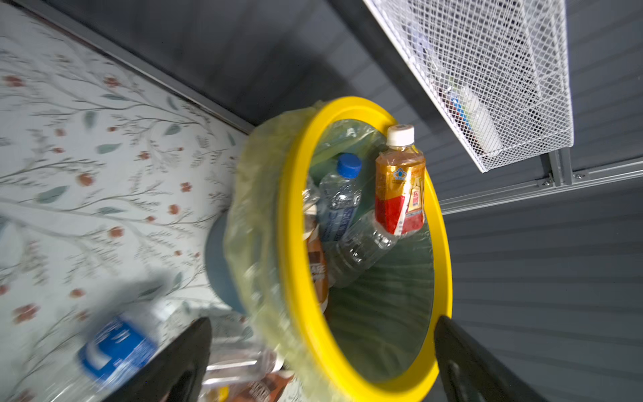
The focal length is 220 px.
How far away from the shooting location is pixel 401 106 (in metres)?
0.438

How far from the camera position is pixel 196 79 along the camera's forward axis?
1.400 feet

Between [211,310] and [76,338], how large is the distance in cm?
15.1

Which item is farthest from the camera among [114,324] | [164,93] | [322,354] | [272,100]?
[272,100]

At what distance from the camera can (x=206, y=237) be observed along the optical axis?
387 millimetres

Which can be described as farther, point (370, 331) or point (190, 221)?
point (190, 221)

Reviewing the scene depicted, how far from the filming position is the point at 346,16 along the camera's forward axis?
1.008ft

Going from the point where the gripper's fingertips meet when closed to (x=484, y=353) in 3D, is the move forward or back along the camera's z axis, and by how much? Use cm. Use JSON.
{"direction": "back", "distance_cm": 2.2}

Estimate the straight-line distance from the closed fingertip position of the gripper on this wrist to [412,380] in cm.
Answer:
17.5

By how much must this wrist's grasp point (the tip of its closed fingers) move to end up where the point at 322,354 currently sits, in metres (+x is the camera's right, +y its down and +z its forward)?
(0.001, 0.038, 0.046)

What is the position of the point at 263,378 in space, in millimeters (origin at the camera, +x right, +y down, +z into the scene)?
(-95, 268, 366)

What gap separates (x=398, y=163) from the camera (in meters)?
0.250

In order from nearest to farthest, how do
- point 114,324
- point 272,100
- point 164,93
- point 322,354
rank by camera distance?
1. point 322,354
2. point 114,324
3. point 164,93
4. point 272,100

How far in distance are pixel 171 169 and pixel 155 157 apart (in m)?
0.026

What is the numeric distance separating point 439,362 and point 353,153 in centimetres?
25.9

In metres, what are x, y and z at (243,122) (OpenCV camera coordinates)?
(-0.172, -0.162, 0.494)

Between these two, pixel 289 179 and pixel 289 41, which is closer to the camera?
pixel 289 179

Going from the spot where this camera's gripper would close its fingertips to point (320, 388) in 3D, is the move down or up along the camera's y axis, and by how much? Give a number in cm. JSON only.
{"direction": "down", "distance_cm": 7.4}

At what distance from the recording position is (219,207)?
41.2 cm

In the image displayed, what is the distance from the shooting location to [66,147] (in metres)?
0.293

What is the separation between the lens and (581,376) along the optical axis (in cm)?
48.6

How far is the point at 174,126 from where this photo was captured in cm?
38.6

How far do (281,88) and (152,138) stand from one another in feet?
0.760

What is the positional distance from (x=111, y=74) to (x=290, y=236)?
1.343 feet

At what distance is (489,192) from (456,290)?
0.303m

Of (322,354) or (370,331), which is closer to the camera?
(322,354)

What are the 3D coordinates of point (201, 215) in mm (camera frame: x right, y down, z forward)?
(-207, 23, 388)
